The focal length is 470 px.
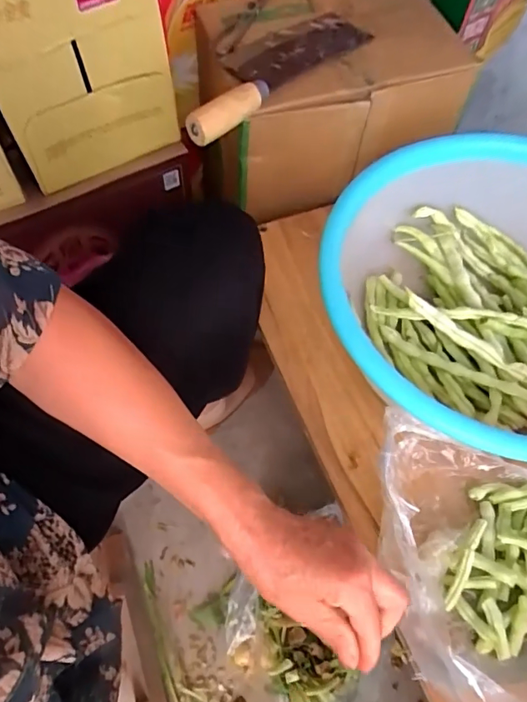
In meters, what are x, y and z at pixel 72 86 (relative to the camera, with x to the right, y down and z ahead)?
(-0.226, -0.299, 0.596)

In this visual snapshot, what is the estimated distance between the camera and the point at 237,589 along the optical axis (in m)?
0.609

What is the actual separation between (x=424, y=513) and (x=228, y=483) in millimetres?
236

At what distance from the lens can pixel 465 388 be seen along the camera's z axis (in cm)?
51.0

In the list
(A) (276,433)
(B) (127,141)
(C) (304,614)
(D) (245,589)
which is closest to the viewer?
(C) (304,614)

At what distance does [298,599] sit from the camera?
290mm

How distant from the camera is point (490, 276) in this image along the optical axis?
1.941 ft

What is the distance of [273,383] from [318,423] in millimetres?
317

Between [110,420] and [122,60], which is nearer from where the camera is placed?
[110,420]

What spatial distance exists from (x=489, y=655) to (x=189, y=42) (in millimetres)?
790

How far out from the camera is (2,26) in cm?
51.4

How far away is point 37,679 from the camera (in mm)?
243

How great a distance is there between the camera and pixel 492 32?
865mm

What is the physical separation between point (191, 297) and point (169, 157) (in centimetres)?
38.1

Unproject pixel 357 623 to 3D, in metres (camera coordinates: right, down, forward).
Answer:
(0.063, 0.185, 0.294)

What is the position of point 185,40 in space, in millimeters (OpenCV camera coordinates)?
(-106, -398, 691)

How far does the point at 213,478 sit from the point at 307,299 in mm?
343

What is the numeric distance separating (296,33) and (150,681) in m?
0.853

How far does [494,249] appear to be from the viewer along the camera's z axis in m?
0.591

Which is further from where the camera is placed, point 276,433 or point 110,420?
point 276,433

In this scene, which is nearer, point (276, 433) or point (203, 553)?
point (203, 553)

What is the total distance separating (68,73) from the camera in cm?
58.7

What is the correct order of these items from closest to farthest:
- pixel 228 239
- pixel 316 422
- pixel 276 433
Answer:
pixel 228 239 < pixel 316 422 < pixel 276 433
